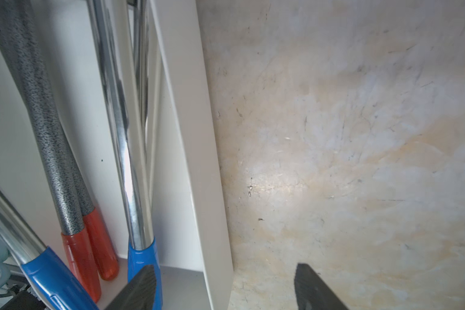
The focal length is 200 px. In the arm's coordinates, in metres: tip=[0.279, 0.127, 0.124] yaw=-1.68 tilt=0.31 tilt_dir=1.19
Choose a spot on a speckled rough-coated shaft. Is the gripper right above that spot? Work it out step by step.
Speckled rough-coated shaft: pixel (4, 0)
Going straight down, the gripper lands at: (263, 161)
Gap right in the image ≈ -0.207 m
Gap up in the image ≈ 0.122 m
Image right, in the arm's axes = (cos(yaw), sin(yaw)) = (cos(-1.68), sin(-1.68)) = (-0.109, -0.994)
Image up, in the arm's axes = (-sin(yaw), cos(yaw)) = (0.994, -0.109)
Move = gap right × image right + gap up × image up = -0.207 × (-0.109, -0.994) + 0.122 × (0.994, -0.109) = (0.144, 0.192) m
Target = tip + move = (0.279, 0.127) + (0.144, 0.192) = (0.423, 0.319) m
Length of the move = √(0.144² + 0.192²) = 0.240 m
Lined up (within 0.02 m)? 0.240 ≥ 0.02, so no
